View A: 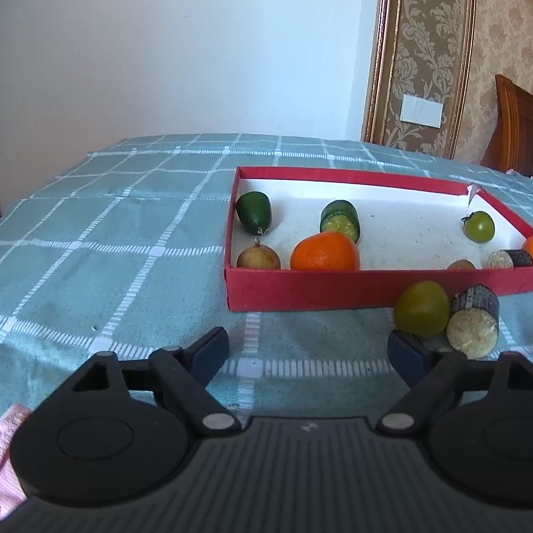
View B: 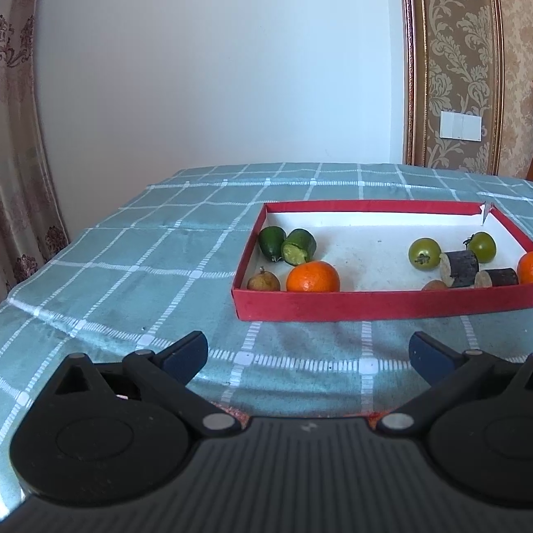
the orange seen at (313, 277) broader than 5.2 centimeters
no
